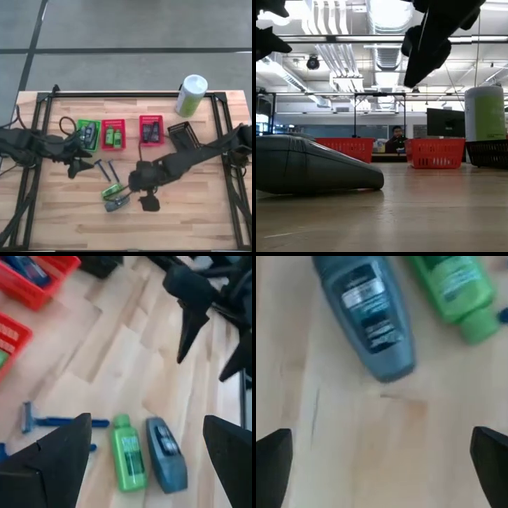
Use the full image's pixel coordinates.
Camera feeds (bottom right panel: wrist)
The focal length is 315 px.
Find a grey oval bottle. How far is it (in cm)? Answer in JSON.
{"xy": [363, 298], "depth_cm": 18.8}
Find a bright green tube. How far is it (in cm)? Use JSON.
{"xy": [447, 269], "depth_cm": 19.2}
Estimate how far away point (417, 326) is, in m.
0.218
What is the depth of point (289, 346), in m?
0.231
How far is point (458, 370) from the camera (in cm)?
21.2
